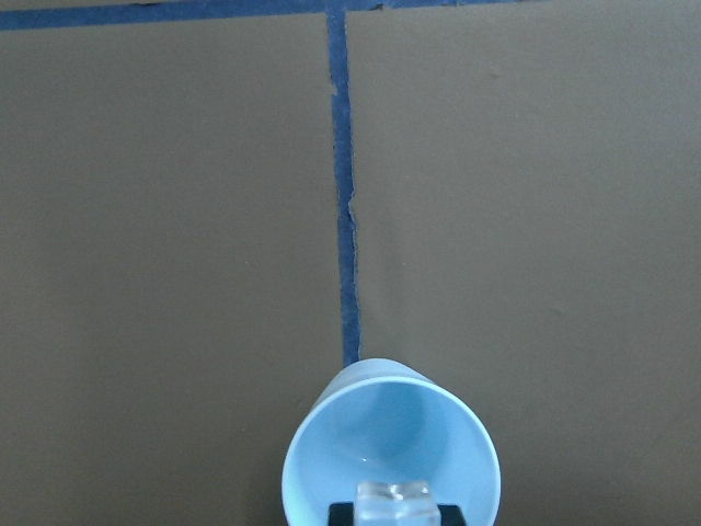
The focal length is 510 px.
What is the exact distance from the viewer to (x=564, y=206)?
0.848 ft

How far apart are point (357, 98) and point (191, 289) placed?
12.9cm

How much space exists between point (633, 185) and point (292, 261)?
178 mm

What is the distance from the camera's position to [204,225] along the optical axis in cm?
25.7

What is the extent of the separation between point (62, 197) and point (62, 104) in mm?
47

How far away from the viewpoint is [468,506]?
0.620 feet

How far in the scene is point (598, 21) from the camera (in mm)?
257

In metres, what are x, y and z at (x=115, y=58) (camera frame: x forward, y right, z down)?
(0.255, -0.119, -0.102)

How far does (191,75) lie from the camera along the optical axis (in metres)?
0.26

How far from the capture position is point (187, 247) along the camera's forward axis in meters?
0.26

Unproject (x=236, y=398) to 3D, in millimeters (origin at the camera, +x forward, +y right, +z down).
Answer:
(259, -59, 70)

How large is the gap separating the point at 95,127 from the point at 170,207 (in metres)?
0.06

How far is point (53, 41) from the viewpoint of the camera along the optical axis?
0.834 ft

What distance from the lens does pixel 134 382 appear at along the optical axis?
25.8 cm

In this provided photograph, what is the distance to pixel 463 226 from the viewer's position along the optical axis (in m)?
0.26

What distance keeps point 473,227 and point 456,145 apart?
1.68 inches

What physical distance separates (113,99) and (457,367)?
8.72 inches

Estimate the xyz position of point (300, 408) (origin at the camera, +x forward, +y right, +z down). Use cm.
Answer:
(26.0, -2.6, 7.5)
